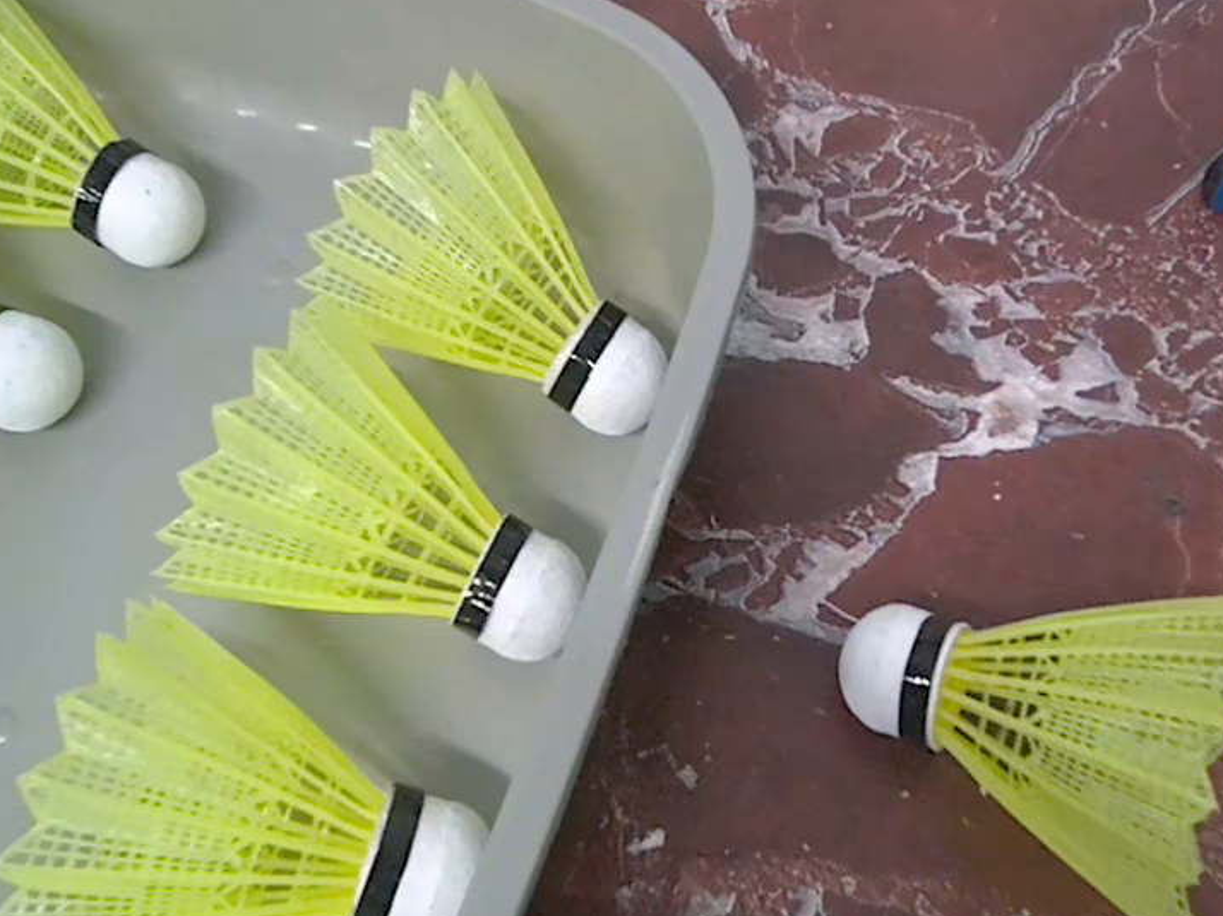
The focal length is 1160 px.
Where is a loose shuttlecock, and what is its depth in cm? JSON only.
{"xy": [1067, 733], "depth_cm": 21.1}
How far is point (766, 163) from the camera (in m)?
0.323
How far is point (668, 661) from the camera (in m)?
0.258
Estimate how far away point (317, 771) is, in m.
0.214
